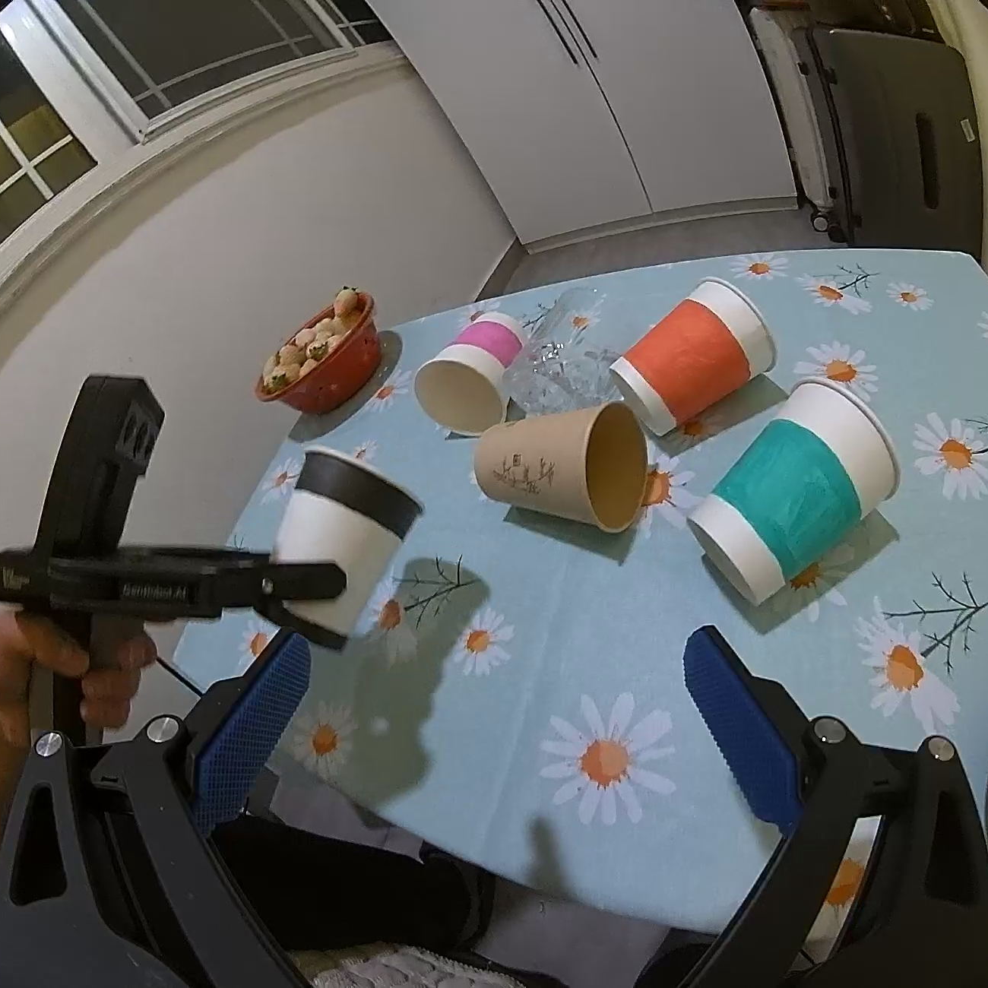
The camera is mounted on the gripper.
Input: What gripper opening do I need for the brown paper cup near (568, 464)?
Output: Approx. 5.6 cm.
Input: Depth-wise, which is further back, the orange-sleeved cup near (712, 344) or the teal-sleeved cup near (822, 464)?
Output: The orange-sleeved cup.
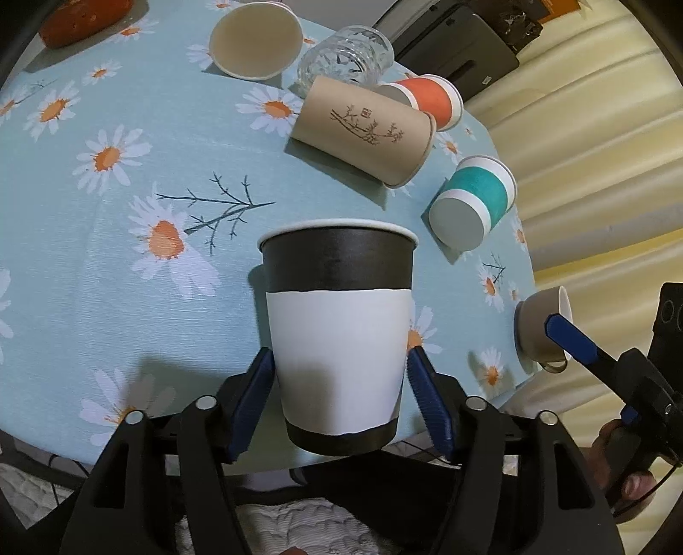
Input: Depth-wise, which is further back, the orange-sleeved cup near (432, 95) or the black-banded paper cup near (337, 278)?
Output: The orange-sleeved cup.
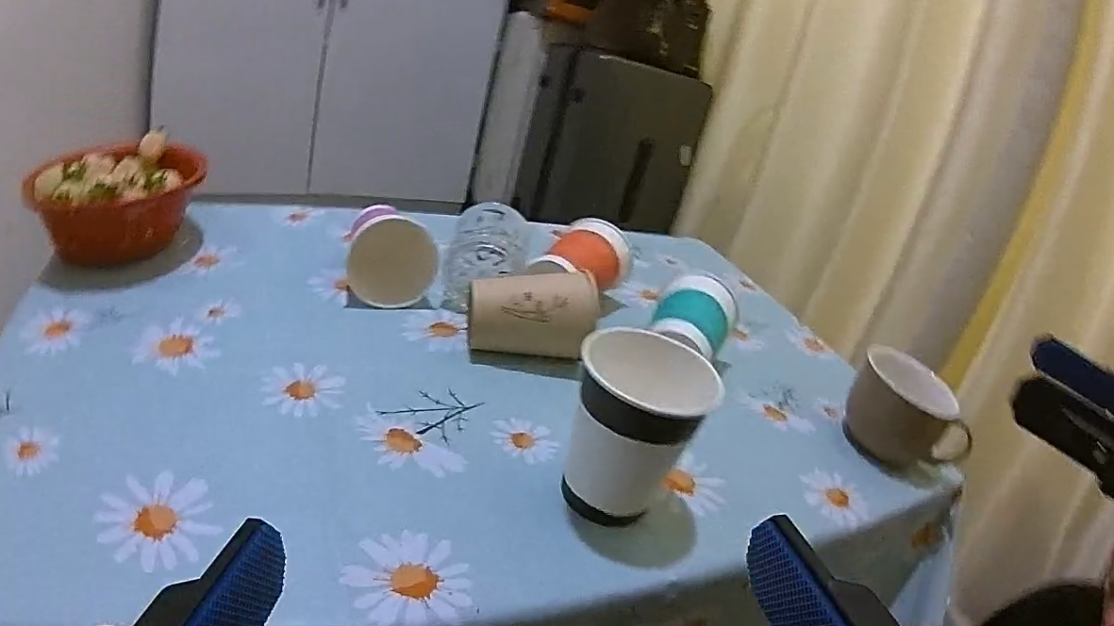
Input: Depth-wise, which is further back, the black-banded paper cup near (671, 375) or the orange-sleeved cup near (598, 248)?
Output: The orange-sleeved cup.
